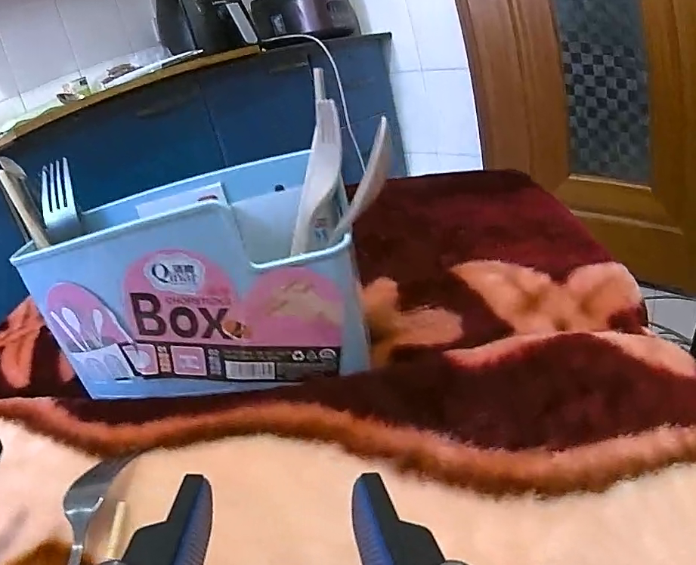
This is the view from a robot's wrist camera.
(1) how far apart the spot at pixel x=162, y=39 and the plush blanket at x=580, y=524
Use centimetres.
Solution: About 143.3cm, straight-line.
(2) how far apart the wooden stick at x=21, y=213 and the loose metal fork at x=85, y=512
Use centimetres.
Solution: About 18.9cm, straight-line.
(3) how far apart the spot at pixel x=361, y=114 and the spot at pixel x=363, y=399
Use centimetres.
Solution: About 129.2cm, straight-line.
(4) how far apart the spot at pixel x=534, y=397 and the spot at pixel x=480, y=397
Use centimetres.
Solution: About 2.6cm, straight-line.
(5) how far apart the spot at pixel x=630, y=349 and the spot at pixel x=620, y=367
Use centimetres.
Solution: About 1.7cm, straight-line.
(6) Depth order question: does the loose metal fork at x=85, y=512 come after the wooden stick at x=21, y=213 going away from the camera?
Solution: no
